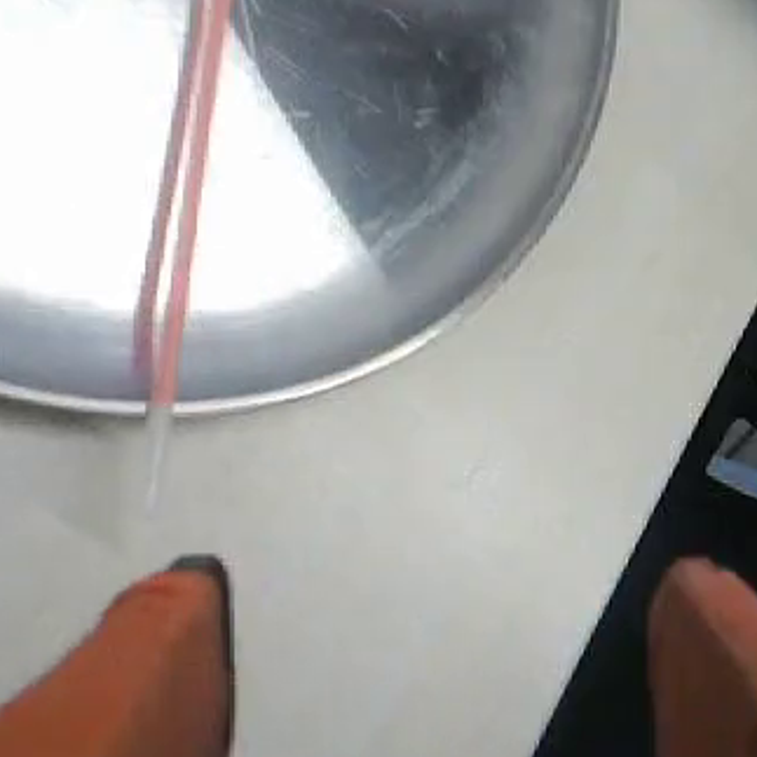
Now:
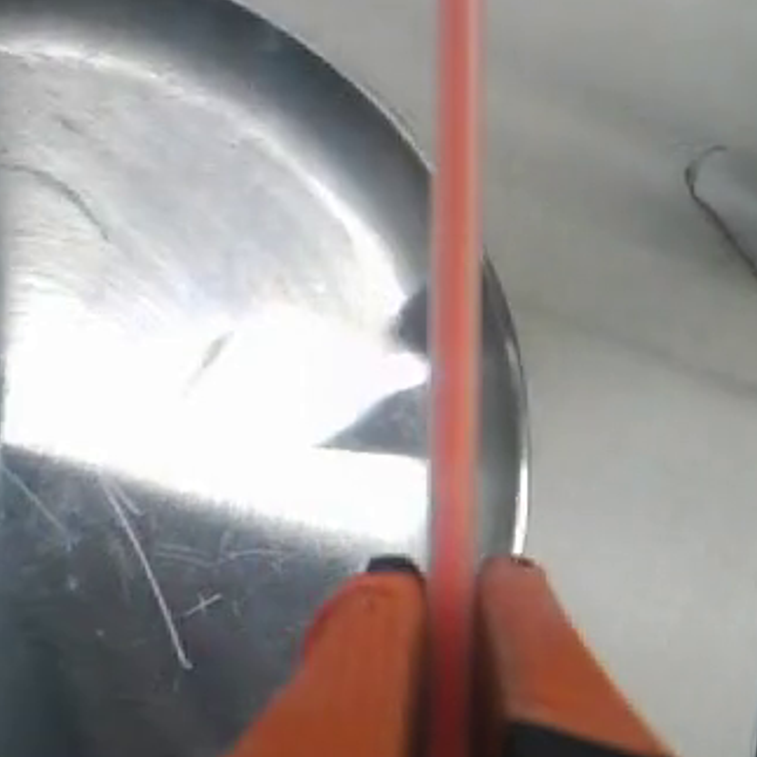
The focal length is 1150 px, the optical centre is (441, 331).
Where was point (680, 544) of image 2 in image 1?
[683, 243]
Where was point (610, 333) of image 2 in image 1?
[678, 49]
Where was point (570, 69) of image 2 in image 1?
out of view
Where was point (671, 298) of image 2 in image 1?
[732, 43]
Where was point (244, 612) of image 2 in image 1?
[326, 138]
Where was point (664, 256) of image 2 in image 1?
[737, 6]
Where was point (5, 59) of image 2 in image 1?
out of view
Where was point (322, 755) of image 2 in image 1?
on the gripper
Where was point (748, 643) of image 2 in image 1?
[712, 343]
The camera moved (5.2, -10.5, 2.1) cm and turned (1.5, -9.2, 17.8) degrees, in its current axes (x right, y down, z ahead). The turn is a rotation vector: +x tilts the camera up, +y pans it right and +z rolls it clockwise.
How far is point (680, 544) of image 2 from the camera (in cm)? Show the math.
In image 1: (683, 243)
Lens distortion: small
With the camera's turn undone = (683, 243) rotated by (-1.5, 9.2, -17.8) degrees = (844, 167)
Shift in y = 167 − 544 = -377 px
Pixels from centre = 167 − 331 = -164 px
Depth = (focal length × move down − pixels from centre × move ahead) ÷ shift = (1150 × (-10.5) − (-164) × 2.1) ÷ (-377) = (-12075 − (-344.4)) ÷ (-377) = -11730.6 ÷ (-377) = 31.1 cm
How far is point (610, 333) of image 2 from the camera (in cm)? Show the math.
In image 1: (678, 49)
Lens distortion: small
With the camera's turn undone = (678, 49) rotated by (-1.5, 9.2, -17.8) degrees = (775, -20)
Shift in y = -20 − 333 = -353 px
Pixels from centre = -20 − 331 = -351 px
Depth = (focal length × move down − pixels from centre × move ahead) ÷ shift = (1150 × (-10.5) − (-351) × 2.1) ÷ (-353) = (-12075 − (-737.1)) ÷ (-353) = -11337.9 ÷ (-353) = 32.1 cm
